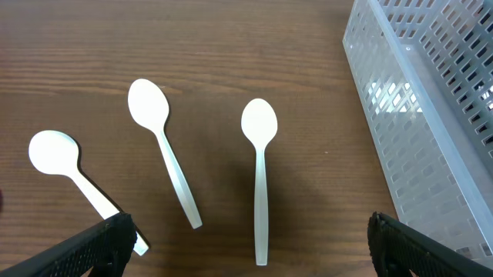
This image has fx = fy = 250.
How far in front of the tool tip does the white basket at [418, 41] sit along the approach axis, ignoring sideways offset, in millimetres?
292
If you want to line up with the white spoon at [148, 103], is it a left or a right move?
left
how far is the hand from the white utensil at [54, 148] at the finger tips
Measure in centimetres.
23.0
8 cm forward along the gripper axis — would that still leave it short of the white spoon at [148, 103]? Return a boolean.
true
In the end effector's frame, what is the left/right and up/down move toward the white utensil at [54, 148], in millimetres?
183 left, 39 down
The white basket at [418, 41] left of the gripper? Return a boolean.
false
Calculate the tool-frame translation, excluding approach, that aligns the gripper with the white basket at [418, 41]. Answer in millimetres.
233 right, 43 up
